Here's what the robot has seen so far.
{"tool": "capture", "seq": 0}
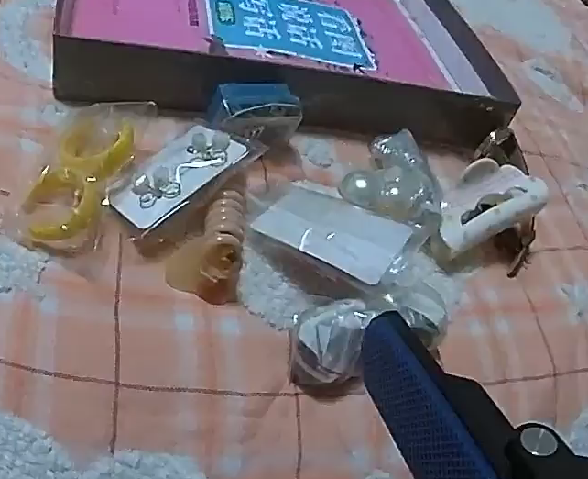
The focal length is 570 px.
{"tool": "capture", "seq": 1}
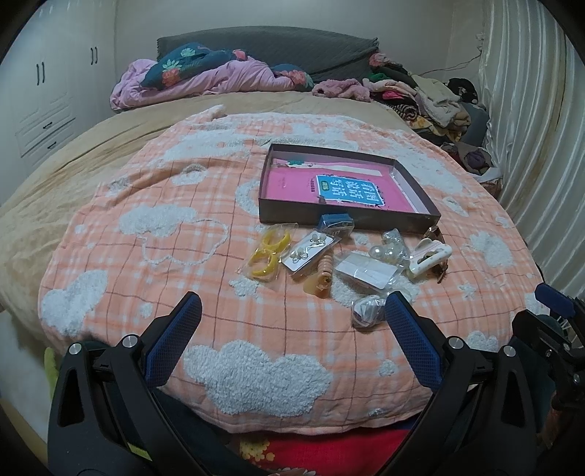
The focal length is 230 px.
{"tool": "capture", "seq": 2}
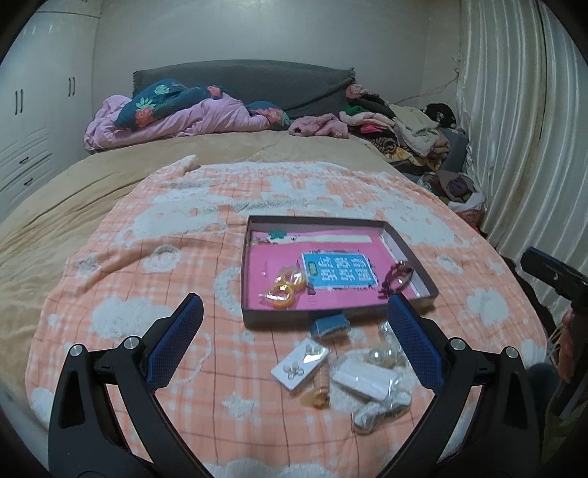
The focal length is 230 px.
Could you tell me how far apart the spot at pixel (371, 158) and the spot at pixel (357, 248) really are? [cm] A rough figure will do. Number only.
83
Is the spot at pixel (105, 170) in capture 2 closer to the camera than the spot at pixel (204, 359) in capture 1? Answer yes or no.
no
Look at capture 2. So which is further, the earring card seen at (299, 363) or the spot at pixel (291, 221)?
spot at pixel (291, 221)
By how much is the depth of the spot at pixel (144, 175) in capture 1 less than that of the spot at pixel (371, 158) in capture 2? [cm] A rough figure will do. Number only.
72
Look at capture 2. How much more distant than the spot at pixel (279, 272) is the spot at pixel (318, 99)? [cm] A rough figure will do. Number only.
146
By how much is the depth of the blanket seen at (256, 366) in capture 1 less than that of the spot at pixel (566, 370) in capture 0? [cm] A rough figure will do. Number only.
10
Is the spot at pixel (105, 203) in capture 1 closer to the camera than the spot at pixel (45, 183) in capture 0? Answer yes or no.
no
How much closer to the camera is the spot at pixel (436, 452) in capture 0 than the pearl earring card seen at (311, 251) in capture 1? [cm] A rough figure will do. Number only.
18
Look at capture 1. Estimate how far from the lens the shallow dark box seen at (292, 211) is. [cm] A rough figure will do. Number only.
31
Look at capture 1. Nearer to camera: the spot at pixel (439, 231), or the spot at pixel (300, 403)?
spot at pixel (300, 403)
